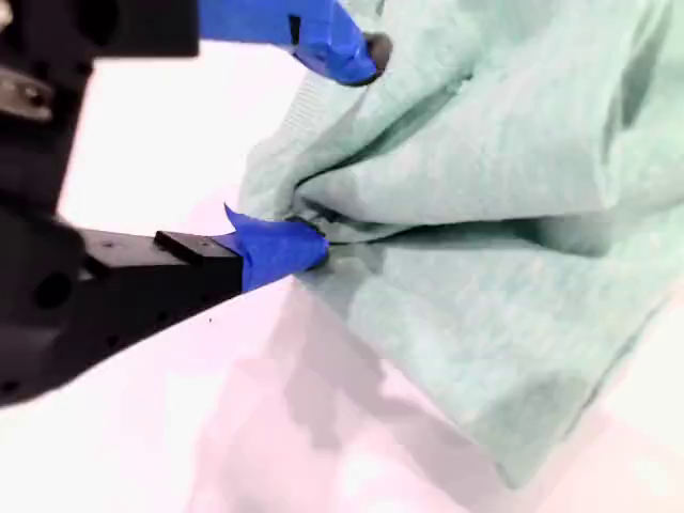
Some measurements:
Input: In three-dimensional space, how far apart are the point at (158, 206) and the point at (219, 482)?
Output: Around 16.5 cm.
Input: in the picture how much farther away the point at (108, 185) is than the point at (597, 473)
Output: Around 20.1 cm deeper.
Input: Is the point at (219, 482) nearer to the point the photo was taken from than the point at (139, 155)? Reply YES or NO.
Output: YES
